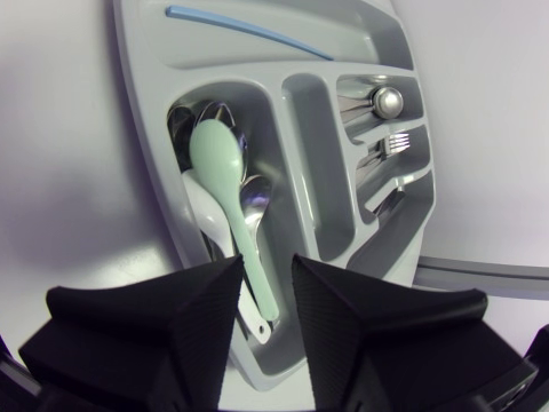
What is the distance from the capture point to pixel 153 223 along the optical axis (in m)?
0.130

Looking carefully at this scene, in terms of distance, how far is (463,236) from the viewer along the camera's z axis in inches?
24.41

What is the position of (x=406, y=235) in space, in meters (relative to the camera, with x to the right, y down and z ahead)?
(0.161, 0.037, 0.287)

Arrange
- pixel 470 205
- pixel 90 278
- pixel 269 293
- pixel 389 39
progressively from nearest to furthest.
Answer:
1. pixel 90 278
2. pixel 269 293
3. pixel 389 39
4. pixel 470 205

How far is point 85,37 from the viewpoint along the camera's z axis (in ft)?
0.291

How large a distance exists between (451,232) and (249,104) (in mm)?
761

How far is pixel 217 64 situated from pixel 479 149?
2.120 ft

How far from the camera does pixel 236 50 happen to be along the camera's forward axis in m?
0.157

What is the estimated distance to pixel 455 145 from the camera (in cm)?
53.2

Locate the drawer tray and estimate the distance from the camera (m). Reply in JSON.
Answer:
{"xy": [310, 150], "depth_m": 0.183}

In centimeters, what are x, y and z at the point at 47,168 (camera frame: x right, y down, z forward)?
(-10.8, -1.6, 8.8)

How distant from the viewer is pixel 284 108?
135 mm

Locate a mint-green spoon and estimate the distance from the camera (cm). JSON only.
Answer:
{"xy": [219, 161], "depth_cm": 12.2}

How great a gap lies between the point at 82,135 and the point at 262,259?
0.438ft

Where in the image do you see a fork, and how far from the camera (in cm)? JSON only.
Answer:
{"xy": [396, 142], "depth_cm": 31.8}

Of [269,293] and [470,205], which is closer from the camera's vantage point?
[269,293]

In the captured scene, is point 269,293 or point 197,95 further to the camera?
point 269,293

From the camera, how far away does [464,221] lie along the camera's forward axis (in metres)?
0.601

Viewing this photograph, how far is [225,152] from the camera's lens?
121 millimetres

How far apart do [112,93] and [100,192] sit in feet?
0.172
